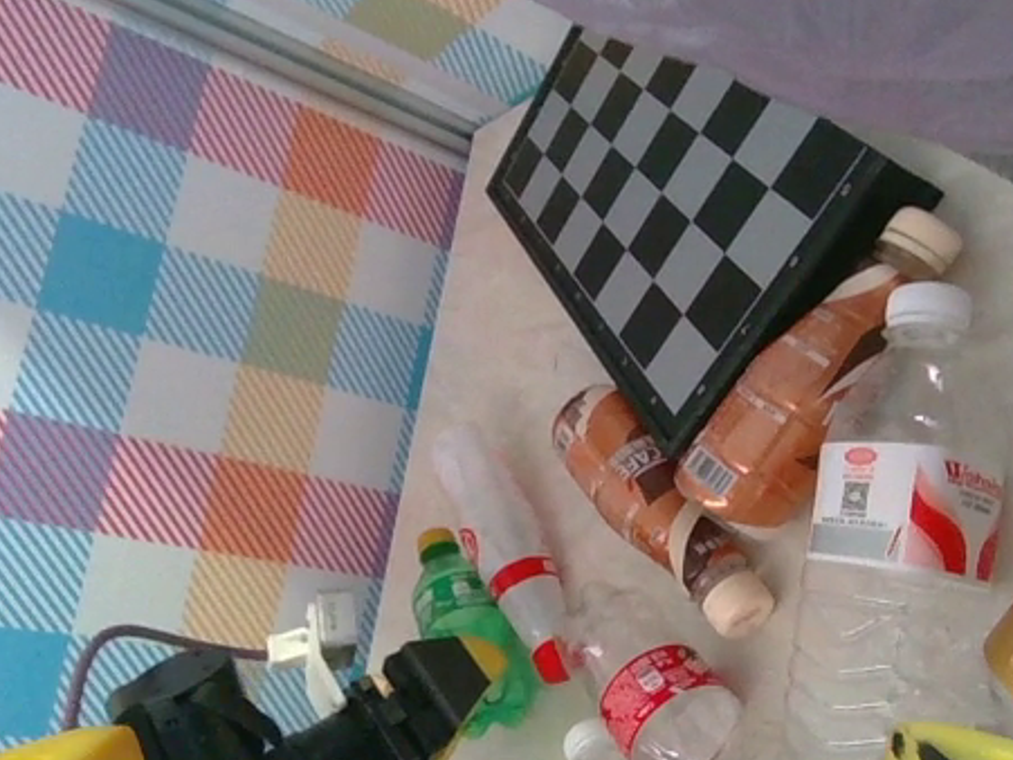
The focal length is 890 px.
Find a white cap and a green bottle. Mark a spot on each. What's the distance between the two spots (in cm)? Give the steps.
White cap: at (919, 304), depth ≈ 36.1 cm
Green bottle: at (454, 603), depth ≈ 60.1 cm
Gap across the image ≈ 26.3 cm
Depth gap = 60.1 - 36.1 = 24.0 cm
Straight-line distance = √(gap across the image² + depth gap²) = √(26.3² + 24.0²) = 35.6 cm
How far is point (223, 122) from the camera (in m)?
0.815
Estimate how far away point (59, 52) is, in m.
0.742
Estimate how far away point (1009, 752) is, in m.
0.080
